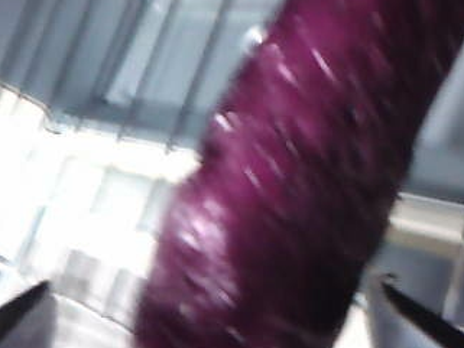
[request] Fingertips to the eggplant at 321,159, what's the distance? Answer in a sentence.
[reply] The distance from the fingertips to the eggplant at 321,159 is 0.040 m.
